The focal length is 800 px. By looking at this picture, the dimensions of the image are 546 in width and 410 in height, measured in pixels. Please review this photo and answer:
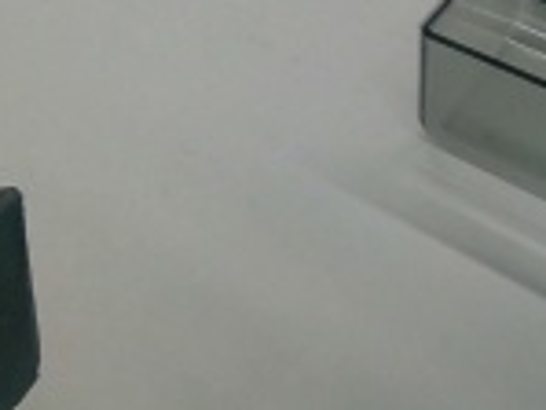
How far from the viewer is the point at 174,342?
0.187 meters

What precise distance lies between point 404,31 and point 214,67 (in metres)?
0.058

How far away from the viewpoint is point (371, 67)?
229 mm

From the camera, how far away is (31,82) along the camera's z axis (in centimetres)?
24.2

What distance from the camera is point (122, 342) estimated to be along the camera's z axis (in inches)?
7.44

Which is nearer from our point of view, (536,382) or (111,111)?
(536,382)

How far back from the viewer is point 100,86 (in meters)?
0.237

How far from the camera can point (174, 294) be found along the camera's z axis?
194mm

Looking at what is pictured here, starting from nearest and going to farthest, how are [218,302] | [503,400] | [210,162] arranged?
1. [503,400]
2. [218,302]
3. [210,162]

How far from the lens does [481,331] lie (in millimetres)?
180

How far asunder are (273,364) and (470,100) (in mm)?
75

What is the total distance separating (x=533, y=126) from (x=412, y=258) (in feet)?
0.143

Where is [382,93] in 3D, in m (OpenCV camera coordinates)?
(0.032, -0.032, 0.223)

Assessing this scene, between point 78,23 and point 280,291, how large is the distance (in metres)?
0.118

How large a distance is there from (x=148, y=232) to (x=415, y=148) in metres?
0.073

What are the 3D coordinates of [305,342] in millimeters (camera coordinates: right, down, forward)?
(8, 31, 183)

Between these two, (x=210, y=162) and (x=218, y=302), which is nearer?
(x=218, y=302)

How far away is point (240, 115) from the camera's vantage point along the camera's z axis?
225 millimetres

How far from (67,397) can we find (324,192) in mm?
78

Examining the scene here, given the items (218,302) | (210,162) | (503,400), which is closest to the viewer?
(503,400)

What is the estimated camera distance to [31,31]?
0.254 metres

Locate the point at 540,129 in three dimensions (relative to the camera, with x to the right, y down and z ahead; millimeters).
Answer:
(60, -17, 172)
